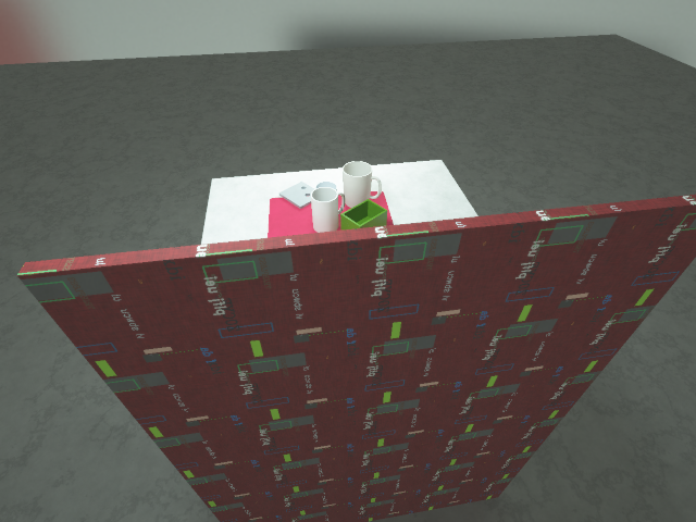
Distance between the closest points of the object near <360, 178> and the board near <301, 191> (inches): 2.9
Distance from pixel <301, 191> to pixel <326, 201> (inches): 9.7
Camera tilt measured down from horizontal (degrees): 44
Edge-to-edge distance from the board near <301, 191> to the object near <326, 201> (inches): 3.2
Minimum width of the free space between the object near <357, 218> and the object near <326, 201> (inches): 0.5
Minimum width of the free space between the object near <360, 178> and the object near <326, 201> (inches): 1.6
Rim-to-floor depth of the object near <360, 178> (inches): 4.6
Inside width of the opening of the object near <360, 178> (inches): 3.4
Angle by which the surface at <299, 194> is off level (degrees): 2
